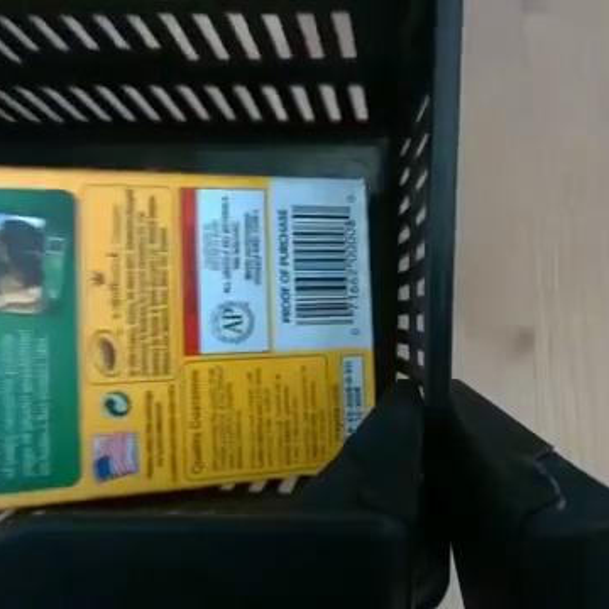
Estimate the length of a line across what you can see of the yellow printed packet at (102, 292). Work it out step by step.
Actual size ≈ 7.1 cm
Endpoints: (102, 171), (102, 496)
Apparent size = 496 - 171 = 325 px
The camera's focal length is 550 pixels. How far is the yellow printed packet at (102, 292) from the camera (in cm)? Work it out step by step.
Distance = focal length × actual size / apparent size = 550 × 7.1 / 325 = 12.0 cm
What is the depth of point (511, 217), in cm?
18.5
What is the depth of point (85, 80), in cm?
14.8
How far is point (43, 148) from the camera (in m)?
0.17
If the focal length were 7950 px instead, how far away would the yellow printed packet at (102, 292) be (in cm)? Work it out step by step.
Distance = focal length × actual size / apparent size = 7950 × 7.1 / 325 = 173.7 cm
